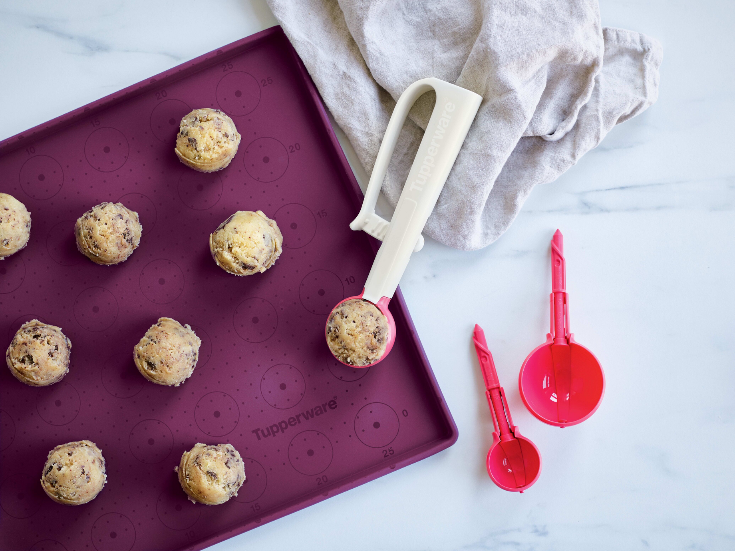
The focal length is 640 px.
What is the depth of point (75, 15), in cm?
48.4
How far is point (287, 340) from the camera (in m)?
0.470
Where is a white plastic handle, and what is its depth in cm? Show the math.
Pixel: (418, 180)
Opposite edges: (370, 299), (449, 84)
Size in pixels = sqrt((449 - 370)**2 + (299 - 84)**2) = 229 px
True size ~ 15.5 cm
Distance from the camera = focal length * true size / size in pixels = 640 * 15.5 / 229 = 43.3 cm
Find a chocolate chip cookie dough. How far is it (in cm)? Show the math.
Pixel: (246, 243)
Opposite edges: (211, 253), (281, 233)
Size in pixels = sqrt((281 - 211)**2 + (253 - 233)**2) = 73 px
True size ~ 4.9 cm
Distance from the camera = focal length * true size / size in pixels = 640 * 4.9 / 73 = 43.0 cm
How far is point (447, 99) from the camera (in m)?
0.432
